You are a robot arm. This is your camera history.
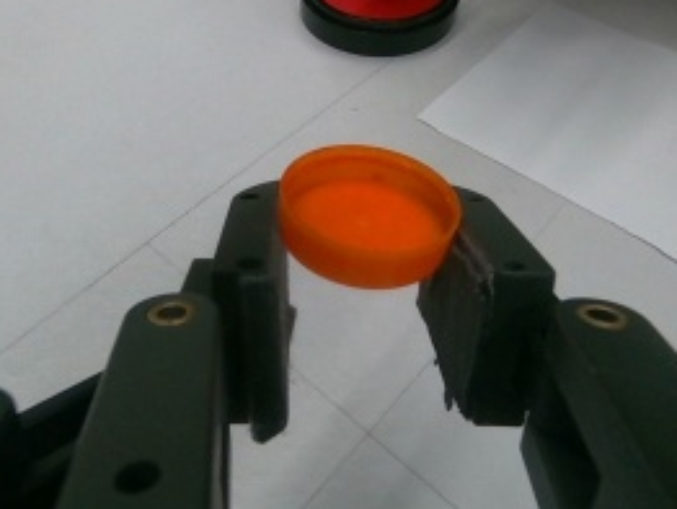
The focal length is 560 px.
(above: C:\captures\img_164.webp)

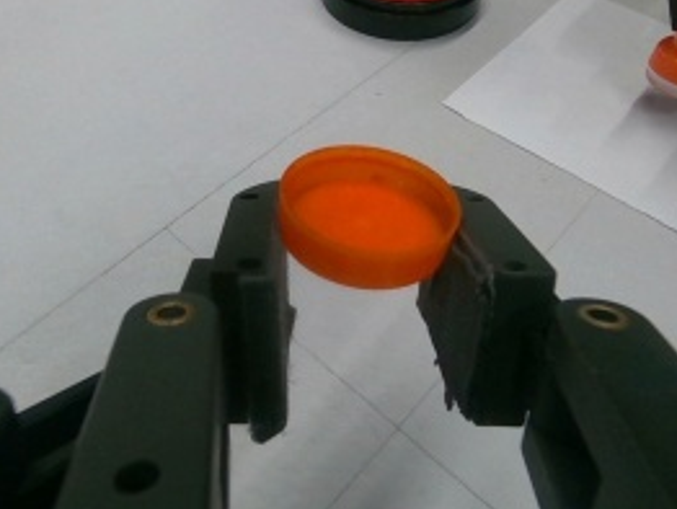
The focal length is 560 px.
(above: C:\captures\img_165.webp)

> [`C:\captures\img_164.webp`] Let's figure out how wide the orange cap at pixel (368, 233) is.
approximately 0.032 m
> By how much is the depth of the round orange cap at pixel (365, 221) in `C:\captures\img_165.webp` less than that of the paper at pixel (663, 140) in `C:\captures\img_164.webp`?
0.107 m
